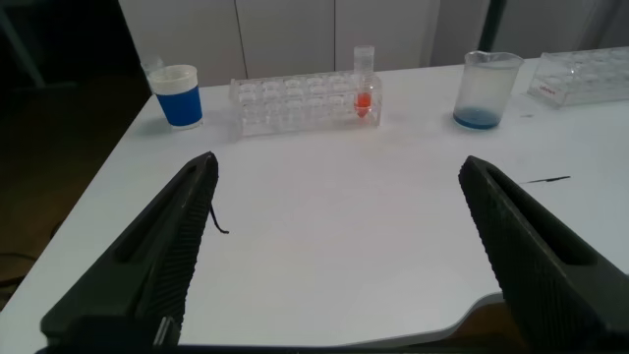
Operator: In this picture, how far from the camera is the surface at x=17, y=151?
[A] 199.4 centimeters [B] 49.1 centimeters [C] 99.0 centimeters [D] 24.4 centimeters
Robot: A
Operator: Of the surface at x=578, y=175 and the surface at x=121, y=251, which has the smaller depth?
[A] the surface at x=121, y=251 [B] the surface at x=578, y=175
Robot: A
Operator: Along the viewing direction, how far away is the surface at x=484, y=134?
[A] 49.8 centimeters [B] 25.6 centimeters [C] 13.2 centimeters [D] 6.8 centimeters
Robot: A
Operator: Who is nearer to the camera, the surface at x=173, y=302 or the surface at x=206, y=253?
[A] the surface at x=173, y=302 [B] the surface at x=206, y=253
Robot: A
Operator: If I'm looking through this camera, how far away is the surface at x=31, y=59?
[A] 167.9 centimeters [B] 59.6 centimeters [C] 281.8 centimeters [D] 100.0 centimeters
Robot: C
Operator: Give me the direct distance from the surface at x=578, y=175 to the surface at x=173, y=302.
[A] 51.1 centimeters [B] 29.5 centimeters
Robot: A
